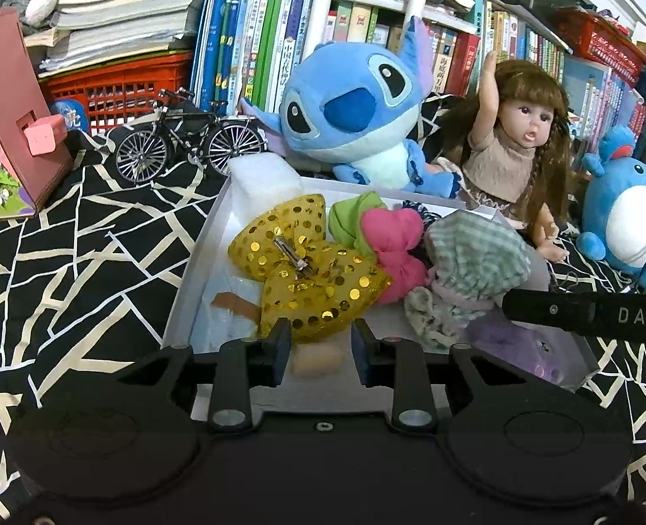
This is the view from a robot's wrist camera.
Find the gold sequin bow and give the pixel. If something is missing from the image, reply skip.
(309, 274)
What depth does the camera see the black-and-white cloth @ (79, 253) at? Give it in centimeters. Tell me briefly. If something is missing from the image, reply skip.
21.1 cm or so.
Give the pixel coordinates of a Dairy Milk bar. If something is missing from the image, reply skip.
skip
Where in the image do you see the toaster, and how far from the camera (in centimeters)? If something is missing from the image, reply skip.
skip
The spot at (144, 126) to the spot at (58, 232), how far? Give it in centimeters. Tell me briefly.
Best guess: 14.5 cm.
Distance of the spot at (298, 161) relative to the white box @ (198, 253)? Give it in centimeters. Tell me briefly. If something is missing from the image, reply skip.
About 19.5 cm, straight-line.
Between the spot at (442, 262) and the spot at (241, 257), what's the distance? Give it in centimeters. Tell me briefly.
13.6 cm or so.
